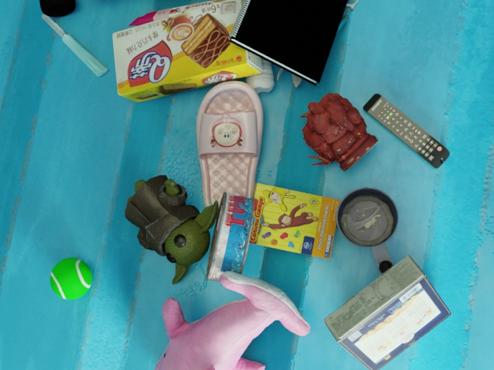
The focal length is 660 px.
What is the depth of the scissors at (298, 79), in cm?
104.0
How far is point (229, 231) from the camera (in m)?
0.929
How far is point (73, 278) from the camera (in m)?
1.012
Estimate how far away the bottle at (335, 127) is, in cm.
98.9
